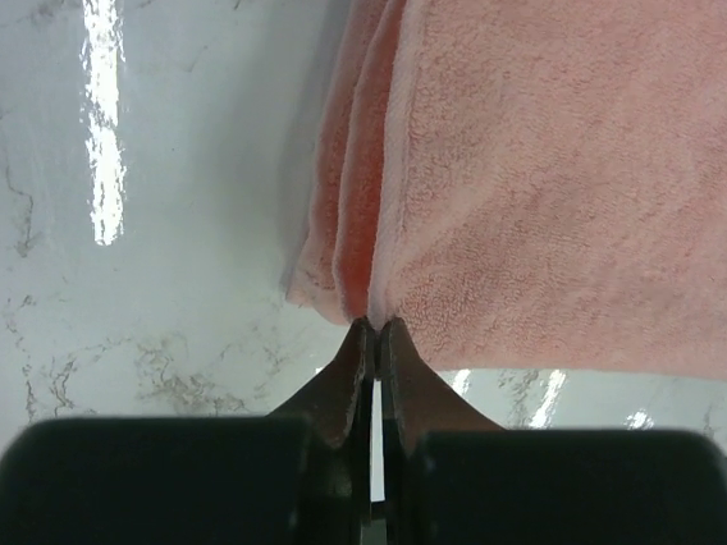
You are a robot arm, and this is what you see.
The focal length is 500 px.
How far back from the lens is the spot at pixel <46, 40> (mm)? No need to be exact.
Approximately 139 mm
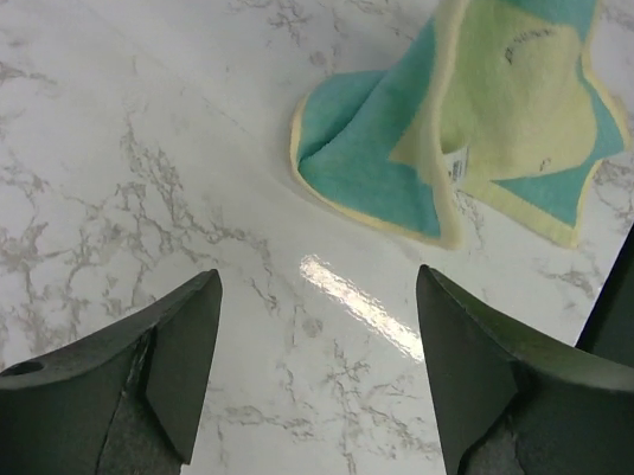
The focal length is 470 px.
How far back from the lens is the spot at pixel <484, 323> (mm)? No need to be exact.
Approximately 97 mm
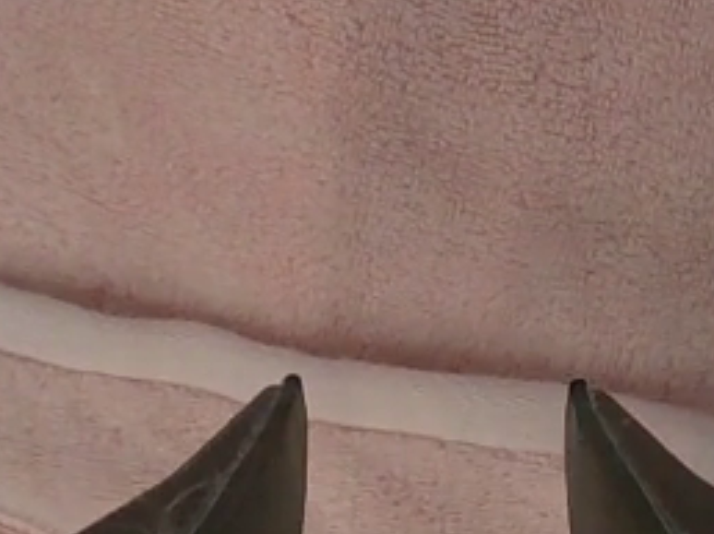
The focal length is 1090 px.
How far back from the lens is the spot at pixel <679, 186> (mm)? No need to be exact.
Approximately 183 mm
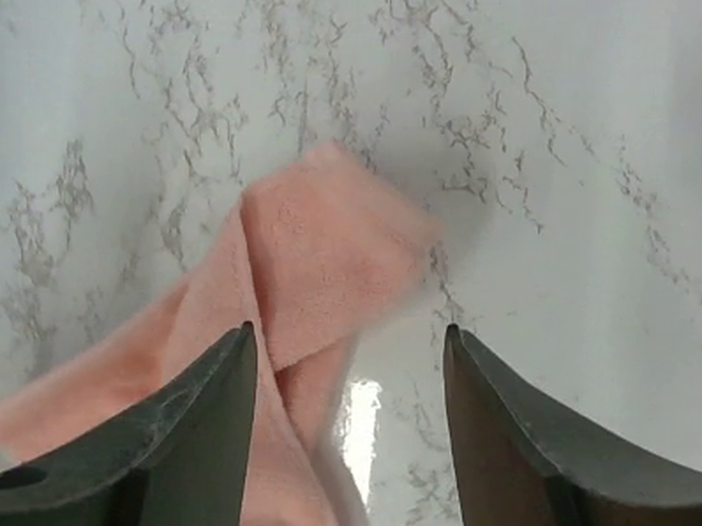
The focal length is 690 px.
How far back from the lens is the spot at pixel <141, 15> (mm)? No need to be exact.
Approximately 418 mm
